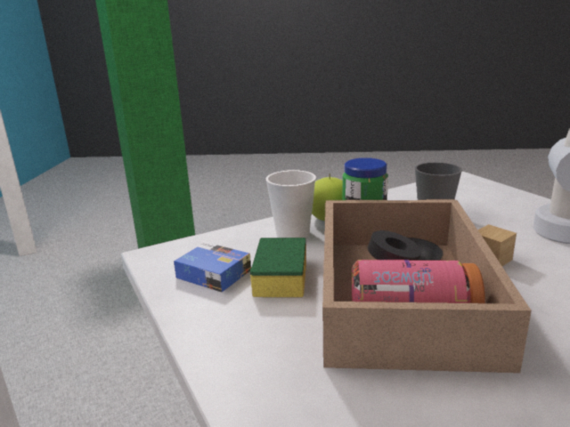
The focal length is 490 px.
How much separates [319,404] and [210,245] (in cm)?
33.4

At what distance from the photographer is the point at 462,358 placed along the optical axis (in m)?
0.50

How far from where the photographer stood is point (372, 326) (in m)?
0.49

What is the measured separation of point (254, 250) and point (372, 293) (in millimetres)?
286

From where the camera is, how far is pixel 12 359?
6.005ft

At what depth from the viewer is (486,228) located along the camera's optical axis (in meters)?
0.72

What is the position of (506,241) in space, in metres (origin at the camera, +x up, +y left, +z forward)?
(-0.039, -0.311, 0.685)

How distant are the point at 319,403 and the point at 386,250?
234mm

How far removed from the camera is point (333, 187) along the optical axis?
0.83m

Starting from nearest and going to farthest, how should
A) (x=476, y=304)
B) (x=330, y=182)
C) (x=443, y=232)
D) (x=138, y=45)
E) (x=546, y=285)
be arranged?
(x=476, y=304) → (x=546, y=285) → (x=443, y=232) → (x=330, y=182) → (x=138, y=45)

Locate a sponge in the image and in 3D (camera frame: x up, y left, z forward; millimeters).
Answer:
[279,268], at (-72, 8, 639)

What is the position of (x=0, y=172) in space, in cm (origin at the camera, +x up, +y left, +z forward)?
(21.0, 144.2, 247.0)

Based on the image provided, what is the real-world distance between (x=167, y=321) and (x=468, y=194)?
0.65m

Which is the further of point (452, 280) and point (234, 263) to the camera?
point (234, 263)

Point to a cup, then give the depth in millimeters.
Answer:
(437,183), 812 millimeters

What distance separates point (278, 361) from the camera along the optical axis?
1.730 feet

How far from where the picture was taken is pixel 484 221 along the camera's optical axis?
85.0 cm

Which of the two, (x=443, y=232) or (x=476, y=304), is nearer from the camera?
(x=476, y=304)

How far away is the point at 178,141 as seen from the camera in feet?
6.64
